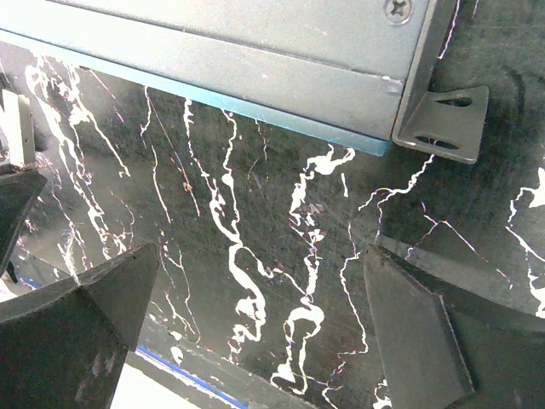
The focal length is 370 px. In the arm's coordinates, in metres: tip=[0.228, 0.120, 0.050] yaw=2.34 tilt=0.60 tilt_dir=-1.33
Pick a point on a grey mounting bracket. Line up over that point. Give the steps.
Grey mounting bracket: pixel (442, 129)
Going straight down, the gripper lands at: (300, 206)
Offset right in the picture: about 0.056 m
Offset up in the picture: about 0.061 m
Picture right, in the arm's axes = (cos(yaw), sin(yaw)) = (cos(2.34), sin(2.34)) = (-0.696, 0.718)
Picture up, in the arm's axes = (-sin(yaw), cos(yaw)) = (-0.718, -0.696)
Move = offset right * picture right + offset up * picture up = 0.056 * (-0.696, 0.718) + 0.061 * (-0.718, -0.696) = (-0.083, -0.002) m
Goal = tip + move = (0.228, 0.120) + (-0.083, -0.002) = (0.145, 0.118) m
Length of the move = sqrt((-0.083)^2 + (-0.002)^2) = 0.083 m
Lined up already (within 0.02 m)? 0.083 >= 0.02, so no
